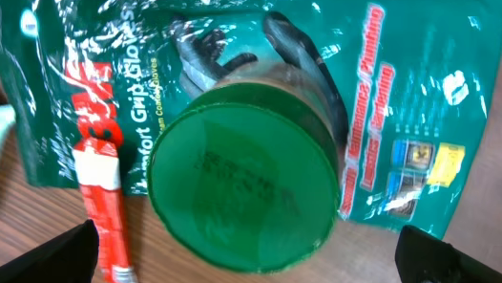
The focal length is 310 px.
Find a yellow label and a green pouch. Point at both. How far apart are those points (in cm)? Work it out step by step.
Yellow label: at (450, 155), depth ≈ 15.7 cm
Green pouch: at (102, 80), depth ≈ 18.2 cm
Offset across the image ≈ 19.4 cm
Depth offset = 18.2 - 15.7 = 2.5 cm
Total distance = √(offset across the image² + depth offset²) = √(19.4² + 2.5²) = 19.6 cm
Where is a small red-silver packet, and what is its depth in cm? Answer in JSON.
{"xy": [95, 156], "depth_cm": 19.3}
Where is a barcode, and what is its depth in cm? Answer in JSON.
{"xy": [123, 275], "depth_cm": 24.8}
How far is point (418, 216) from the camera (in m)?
0.174
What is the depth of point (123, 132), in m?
0.193
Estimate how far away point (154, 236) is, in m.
0.240
